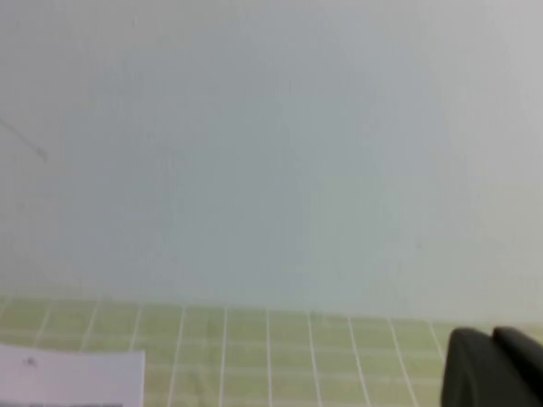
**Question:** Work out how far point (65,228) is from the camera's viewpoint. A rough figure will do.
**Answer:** about 0.57 m

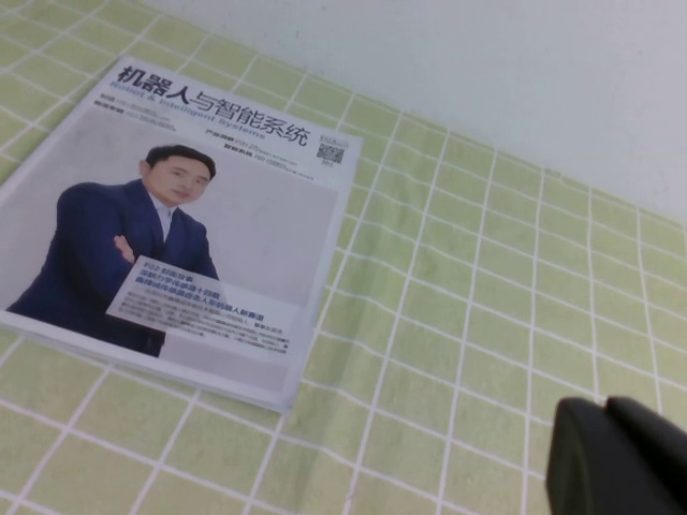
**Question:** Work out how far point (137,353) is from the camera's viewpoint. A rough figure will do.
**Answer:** about 0.36 m

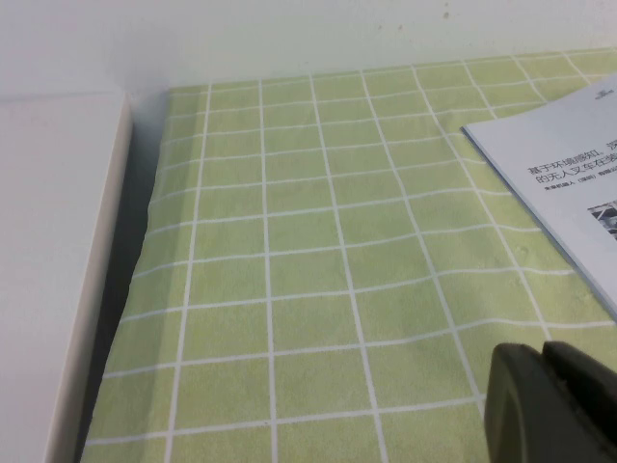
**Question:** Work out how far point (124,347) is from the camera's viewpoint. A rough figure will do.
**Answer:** about 0.33 m

